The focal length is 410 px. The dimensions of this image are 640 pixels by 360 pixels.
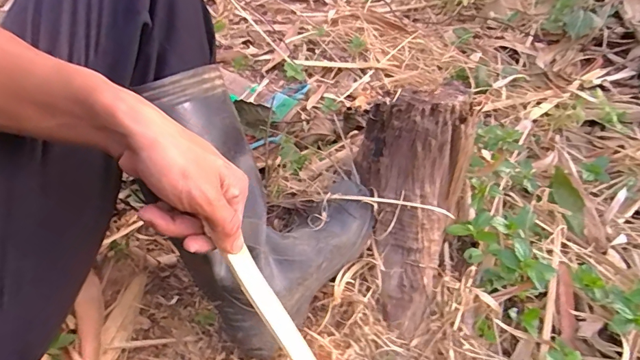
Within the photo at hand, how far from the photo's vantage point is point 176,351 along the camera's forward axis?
0.53m

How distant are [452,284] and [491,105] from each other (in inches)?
19.22

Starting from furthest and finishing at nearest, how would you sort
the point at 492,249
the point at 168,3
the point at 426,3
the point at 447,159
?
the point at 426,3
the point at 492,249
the point at 447,159
the point at 168,3

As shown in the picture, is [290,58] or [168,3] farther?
[290,58]

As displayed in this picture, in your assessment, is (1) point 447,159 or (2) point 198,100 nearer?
(2) point 198,100

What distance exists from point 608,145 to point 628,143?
51 millimetres

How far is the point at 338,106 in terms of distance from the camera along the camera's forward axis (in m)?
0.86

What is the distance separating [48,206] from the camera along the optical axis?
1.245ft

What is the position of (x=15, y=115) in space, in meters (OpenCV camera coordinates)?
(-0.232, -0.049, 0.309)

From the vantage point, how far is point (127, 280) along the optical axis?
0.57 m

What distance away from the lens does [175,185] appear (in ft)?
0.95

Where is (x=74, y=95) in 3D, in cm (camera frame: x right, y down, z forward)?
(-17.8, -6.1, 29.4)

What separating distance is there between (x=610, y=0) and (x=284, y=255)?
1.30 metres

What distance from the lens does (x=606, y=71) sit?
1046 millimetres

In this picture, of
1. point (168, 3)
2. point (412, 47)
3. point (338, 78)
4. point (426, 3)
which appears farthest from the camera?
point (426, 3)

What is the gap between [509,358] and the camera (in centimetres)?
54.8

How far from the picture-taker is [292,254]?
0.49 m

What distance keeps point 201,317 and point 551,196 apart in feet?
1.95

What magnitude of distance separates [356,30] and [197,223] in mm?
822

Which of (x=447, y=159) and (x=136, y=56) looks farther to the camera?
(x=447, y=159)

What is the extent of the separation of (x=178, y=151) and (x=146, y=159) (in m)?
0.02

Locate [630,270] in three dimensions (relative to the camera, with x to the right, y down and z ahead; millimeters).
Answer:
(502, 146, 656)

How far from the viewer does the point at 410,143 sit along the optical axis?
498 millimetres
